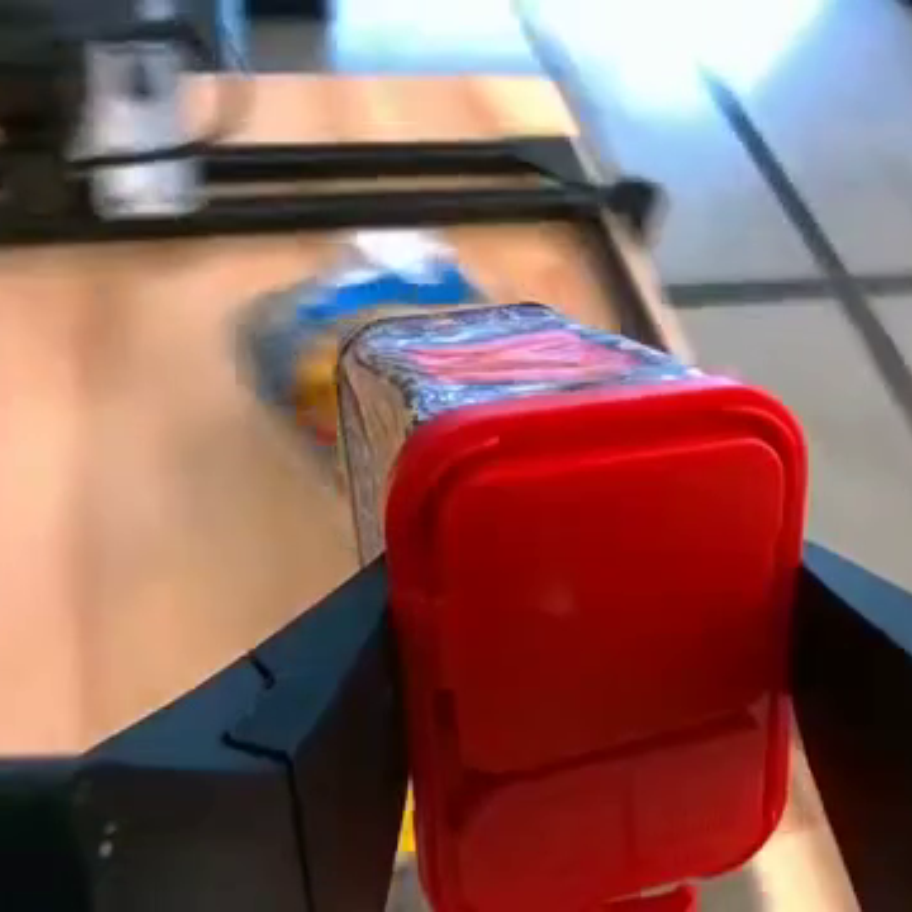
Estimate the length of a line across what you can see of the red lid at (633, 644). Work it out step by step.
Real size ~ 4.3 cm
Edge pixels: (407, 668), (785, 629)
Apparent size = sqrt((785 - 407)**2 + (668 - 629)**2) = 380 px
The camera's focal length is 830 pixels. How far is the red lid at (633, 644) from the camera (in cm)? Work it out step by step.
Depth = focal length * real size / apparent size = 830 * 4.3 / 380 = 9.4 cm
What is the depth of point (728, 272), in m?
1.958
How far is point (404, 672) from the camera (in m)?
0.088
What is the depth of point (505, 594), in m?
0.084
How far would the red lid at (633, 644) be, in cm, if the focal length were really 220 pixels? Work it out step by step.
Depth = focal length * real size / apparent size = 220 * 4.3 / 380 = 2.5 cm
